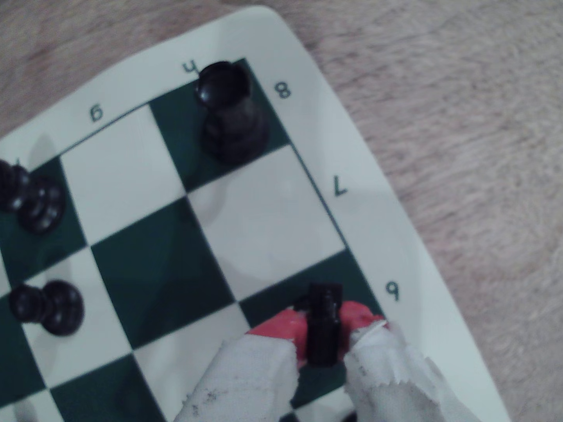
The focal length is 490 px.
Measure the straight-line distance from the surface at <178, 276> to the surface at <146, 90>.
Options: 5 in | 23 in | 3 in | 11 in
3 in
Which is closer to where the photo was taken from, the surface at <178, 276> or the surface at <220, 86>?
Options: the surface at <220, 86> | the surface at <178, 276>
the surface at <220, 86>
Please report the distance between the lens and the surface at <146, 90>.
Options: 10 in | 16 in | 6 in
6 in
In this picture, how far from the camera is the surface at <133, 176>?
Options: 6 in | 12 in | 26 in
6 in
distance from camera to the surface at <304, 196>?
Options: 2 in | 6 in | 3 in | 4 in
6 in
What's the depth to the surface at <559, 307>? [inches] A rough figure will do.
5 in
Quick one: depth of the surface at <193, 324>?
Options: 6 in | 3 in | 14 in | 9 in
6 in
